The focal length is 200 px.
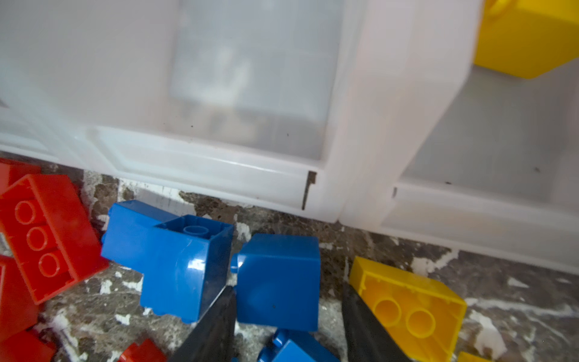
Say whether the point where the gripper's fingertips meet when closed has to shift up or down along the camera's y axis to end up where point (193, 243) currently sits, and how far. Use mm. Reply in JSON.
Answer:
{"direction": "up", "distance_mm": 23}

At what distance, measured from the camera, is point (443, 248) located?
0.376 feet

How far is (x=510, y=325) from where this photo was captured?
4.42 inches

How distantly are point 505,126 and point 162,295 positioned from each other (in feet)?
0.634

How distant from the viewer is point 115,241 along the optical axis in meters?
0.119

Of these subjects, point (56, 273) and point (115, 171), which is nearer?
point (115, 171)

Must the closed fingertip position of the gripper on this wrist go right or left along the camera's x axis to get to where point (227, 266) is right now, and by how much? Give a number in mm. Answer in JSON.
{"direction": "left", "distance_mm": 36}

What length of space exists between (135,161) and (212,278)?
0.065 m

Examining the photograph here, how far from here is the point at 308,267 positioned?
0.291ft

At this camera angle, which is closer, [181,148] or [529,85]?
[181,148]

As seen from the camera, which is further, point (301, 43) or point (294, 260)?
point (301, 43)

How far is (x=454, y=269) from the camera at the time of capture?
0.115 m

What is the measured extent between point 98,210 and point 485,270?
242 millimetres

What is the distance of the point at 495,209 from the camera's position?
7.2cm

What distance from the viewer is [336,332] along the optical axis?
0.123 meters

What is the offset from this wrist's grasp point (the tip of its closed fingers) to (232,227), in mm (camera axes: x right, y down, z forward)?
(-33, -24, 30)

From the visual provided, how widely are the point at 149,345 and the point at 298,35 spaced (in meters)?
0.205

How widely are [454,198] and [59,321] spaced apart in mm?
248

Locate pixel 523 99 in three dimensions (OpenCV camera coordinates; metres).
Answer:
(0.122, -0.040, 0.105)

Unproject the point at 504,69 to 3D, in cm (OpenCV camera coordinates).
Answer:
(10.8, -5.2, 10.1)

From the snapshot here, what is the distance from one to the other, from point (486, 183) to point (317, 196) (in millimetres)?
98

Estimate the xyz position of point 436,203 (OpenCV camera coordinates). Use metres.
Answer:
(0.053, 0.007, 0.073)

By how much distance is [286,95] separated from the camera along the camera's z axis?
118mm

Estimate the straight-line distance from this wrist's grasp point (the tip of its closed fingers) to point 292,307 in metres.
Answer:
0.005

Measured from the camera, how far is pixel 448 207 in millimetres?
74
